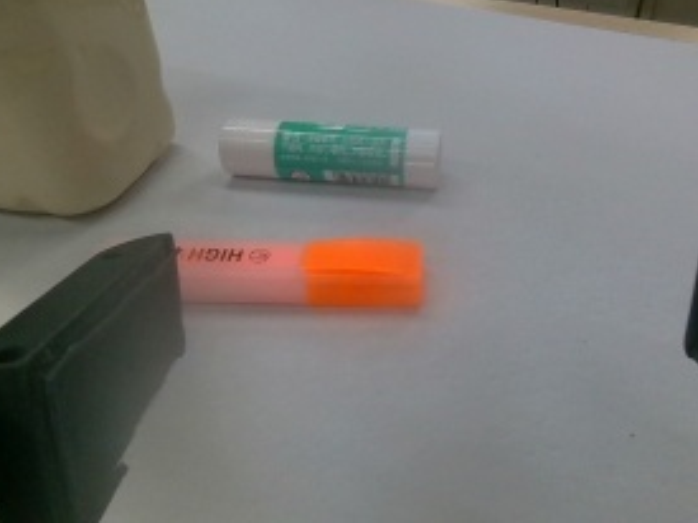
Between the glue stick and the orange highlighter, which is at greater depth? The glue stick.
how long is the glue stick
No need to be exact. 10 cm.
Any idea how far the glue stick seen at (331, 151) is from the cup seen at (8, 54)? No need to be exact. 12 cm.
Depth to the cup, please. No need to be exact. 18 cm.
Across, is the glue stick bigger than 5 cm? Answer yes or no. No.
